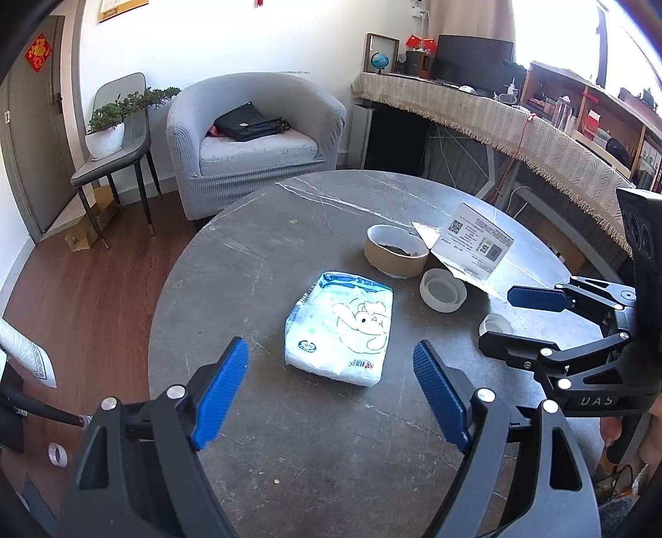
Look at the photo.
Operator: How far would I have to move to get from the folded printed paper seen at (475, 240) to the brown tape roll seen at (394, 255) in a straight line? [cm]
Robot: Approximately 7.6 cm.
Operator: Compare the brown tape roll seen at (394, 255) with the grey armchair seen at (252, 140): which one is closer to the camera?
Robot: The brown tape roll.
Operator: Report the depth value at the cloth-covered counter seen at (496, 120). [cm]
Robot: The depth is 64.1 cm.
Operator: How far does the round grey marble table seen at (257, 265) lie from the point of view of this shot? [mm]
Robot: About 206 mm.
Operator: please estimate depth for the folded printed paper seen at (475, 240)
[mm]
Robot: Depth: 193 mm.
